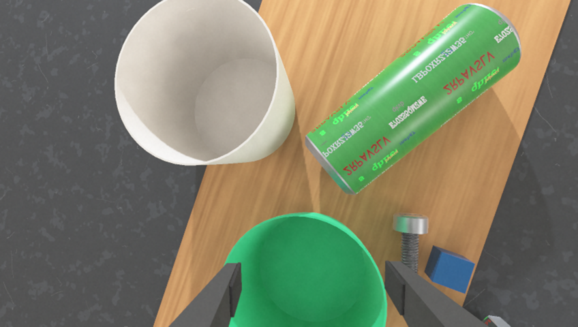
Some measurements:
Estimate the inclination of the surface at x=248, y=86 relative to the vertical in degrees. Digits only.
90
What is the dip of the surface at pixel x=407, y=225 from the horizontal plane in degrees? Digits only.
20
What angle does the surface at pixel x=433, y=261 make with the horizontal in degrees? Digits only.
90
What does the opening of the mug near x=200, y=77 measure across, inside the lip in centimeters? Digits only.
9.6
